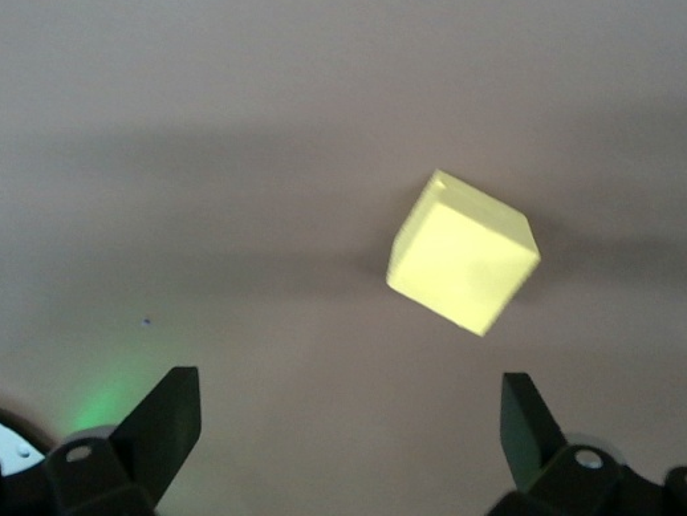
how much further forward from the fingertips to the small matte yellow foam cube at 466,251 4.4 inches.
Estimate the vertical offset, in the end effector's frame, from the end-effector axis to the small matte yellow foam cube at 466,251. 1.1 inches up.
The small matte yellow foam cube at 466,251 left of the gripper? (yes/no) No.
